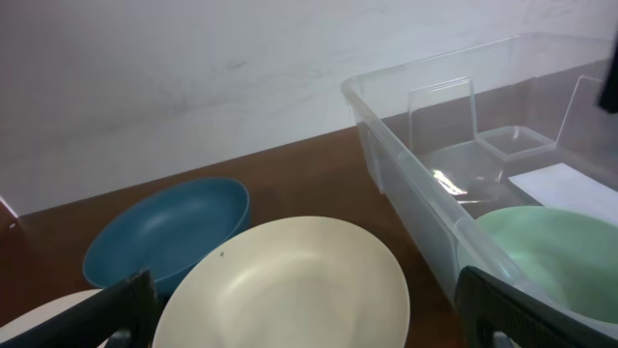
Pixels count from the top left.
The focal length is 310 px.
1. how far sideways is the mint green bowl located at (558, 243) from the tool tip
Looks like 20.2 cm right.
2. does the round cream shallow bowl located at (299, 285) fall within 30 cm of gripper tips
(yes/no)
yes
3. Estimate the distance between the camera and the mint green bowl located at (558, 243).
The depth is 25.2 cm.
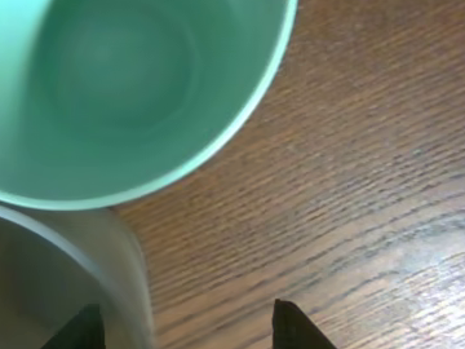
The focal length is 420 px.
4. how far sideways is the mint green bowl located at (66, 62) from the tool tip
Looks like 4.1 cm left.
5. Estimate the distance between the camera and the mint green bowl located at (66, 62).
The depth is 15.0 cm.
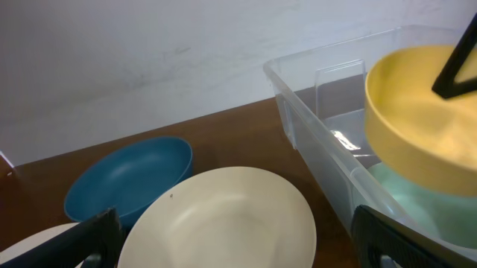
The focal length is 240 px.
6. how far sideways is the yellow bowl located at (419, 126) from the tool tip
Looks like 15.2 cm right.
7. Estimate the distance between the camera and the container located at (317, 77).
The depth is 43.7 cm.
